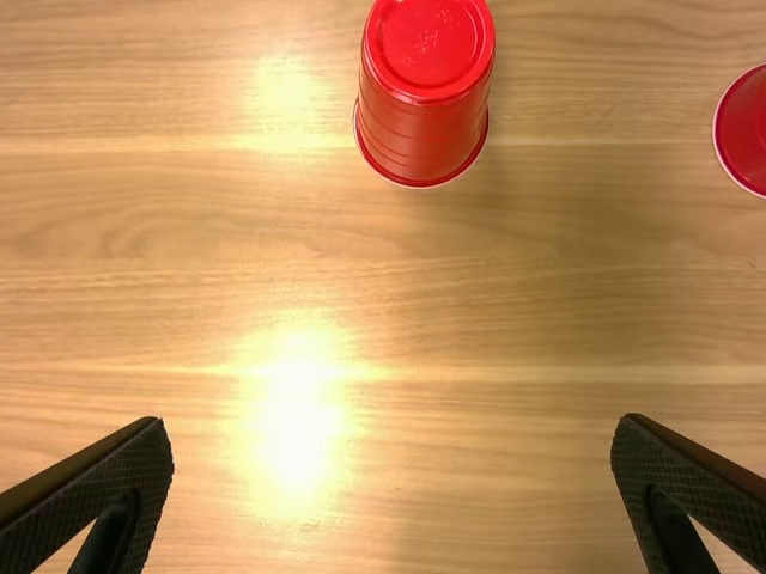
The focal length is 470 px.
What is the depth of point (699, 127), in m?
0.326
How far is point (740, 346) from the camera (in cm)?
32.4
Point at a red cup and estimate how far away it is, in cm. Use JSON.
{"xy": [740, 114], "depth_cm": 30.6}
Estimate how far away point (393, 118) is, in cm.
24.5
